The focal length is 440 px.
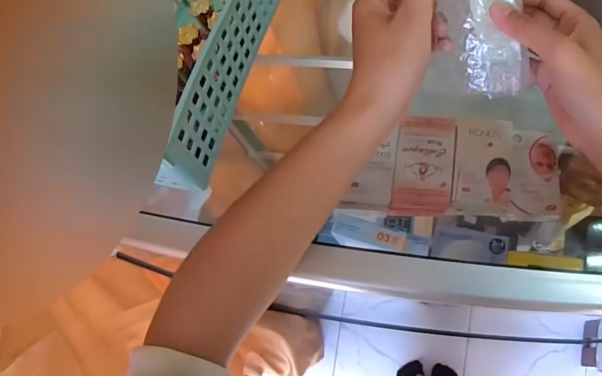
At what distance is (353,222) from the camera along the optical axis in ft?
1.228

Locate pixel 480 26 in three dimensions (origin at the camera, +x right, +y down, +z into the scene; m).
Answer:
(0.113, -0.106, 0.253)

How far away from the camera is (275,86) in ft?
3.289

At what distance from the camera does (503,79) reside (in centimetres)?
26.2

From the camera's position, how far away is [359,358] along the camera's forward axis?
123.4 cm

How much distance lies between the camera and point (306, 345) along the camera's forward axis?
3.946 ft

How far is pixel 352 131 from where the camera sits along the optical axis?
26.5cm

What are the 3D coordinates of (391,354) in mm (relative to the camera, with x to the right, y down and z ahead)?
(248, 492, 1205)

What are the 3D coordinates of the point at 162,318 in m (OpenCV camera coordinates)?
(-0.098, 0.087, 0.281)

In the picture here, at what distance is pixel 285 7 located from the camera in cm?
97.8

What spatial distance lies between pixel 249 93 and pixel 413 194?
0.604 m

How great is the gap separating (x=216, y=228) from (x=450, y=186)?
31.5 centimetres

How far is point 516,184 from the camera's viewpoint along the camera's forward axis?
0.479m

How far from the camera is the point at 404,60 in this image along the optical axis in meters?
0.255
